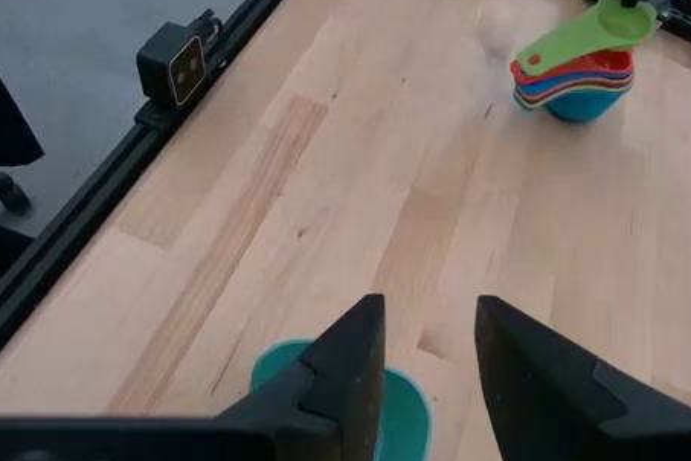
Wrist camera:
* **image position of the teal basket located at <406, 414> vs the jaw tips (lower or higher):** lower
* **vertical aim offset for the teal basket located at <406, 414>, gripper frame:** down 15.2 cm
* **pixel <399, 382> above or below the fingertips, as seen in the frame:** below
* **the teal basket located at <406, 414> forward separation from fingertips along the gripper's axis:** 14.0 cm
